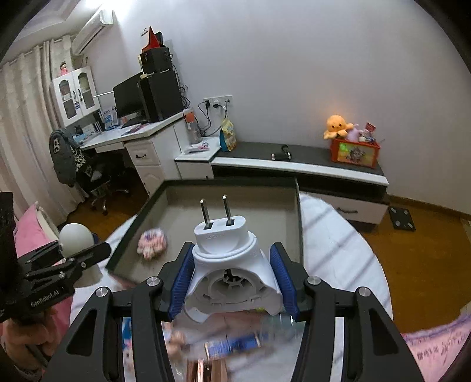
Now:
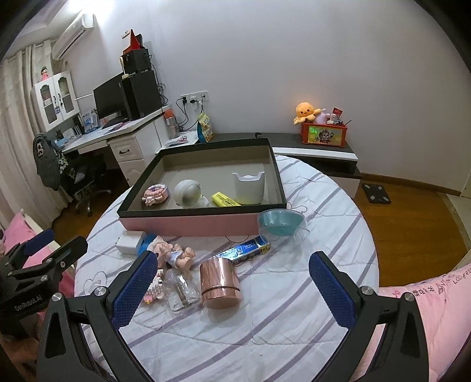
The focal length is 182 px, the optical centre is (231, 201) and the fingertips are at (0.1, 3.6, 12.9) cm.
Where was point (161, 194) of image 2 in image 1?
[160, 244]
